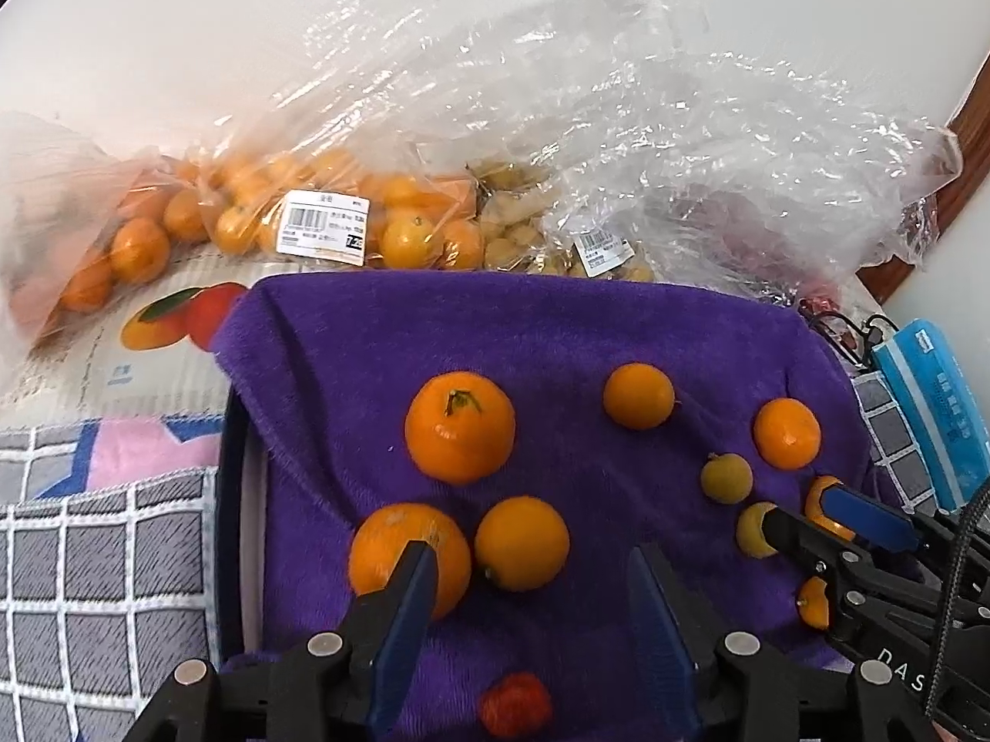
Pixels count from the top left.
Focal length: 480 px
### Compared with the right side of the image, does the left side show less or more of the purple towel located at (329, 358)?
(a) less
(b) more
b

### Would the centre of the photo get closer to the purple towel located at (329, 358) if the purple towel located at (329, 358) were nudged slightly leftward?
(a) no
(b) yes
a

### With the small red tomato located at (517, 706) in the right hand and the small orange fruit located at (461, 421) in the left, each pinched across its width, which hand has the smaller gap between its fingers, right arm or left arm?
(a) right arm
(b) left arm
a

### Would recording the width of the small orange fruit located at (461, 421) in place of the width of the small red tomato located at (517, 706) overestimate or underestimate the true width of the small red tomato located at (517, 706)?
(a) underestimate
(b) overestimate
b

